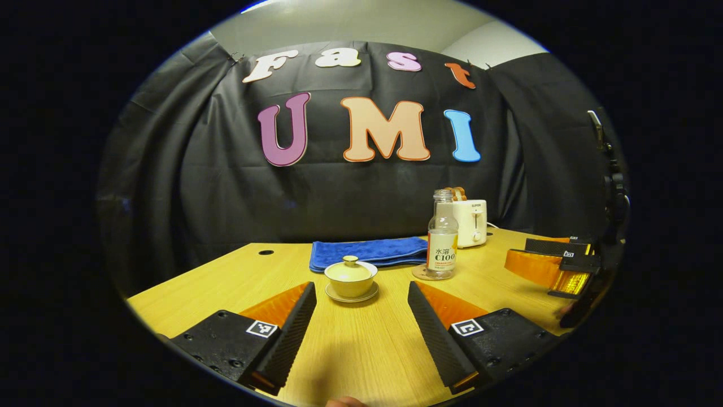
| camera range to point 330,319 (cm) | 20.5 |
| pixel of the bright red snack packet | bright red snack packet not visible |
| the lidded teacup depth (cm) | 24.4 |
